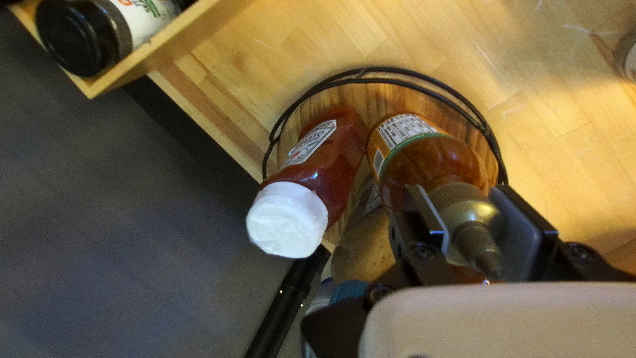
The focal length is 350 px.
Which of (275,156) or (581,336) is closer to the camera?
(581,336)

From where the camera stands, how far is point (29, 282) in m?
0.394

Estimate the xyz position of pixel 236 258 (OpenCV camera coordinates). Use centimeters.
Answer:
(-13.4, 12.2, 58.2)

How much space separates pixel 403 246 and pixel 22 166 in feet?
1.658

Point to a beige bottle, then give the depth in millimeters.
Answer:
(363, 249), 245 millimeters

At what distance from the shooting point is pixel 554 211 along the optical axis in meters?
0.351

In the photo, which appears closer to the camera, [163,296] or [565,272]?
[565,272]

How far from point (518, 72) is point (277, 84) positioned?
225mm

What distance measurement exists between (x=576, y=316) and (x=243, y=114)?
37.6 cm

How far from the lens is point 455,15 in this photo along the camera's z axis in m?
0.282

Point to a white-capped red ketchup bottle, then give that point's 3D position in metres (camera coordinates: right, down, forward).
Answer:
(321, 159), at (0.004, -0.018, 0.250)

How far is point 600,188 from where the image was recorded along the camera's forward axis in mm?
323

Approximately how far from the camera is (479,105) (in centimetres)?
31.6

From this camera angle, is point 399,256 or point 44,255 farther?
point 44,255

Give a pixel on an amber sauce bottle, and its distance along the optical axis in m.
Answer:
[434, 162], 0.180 m

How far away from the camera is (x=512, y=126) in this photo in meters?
0.317

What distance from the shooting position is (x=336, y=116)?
12.26 inches

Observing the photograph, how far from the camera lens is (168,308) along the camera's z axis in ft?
1.583

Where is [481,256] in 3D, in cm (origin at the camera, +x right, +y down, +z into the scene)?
(6.1, 2.6, 12.8)

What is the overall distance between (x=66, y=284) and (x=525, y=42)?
0.540m
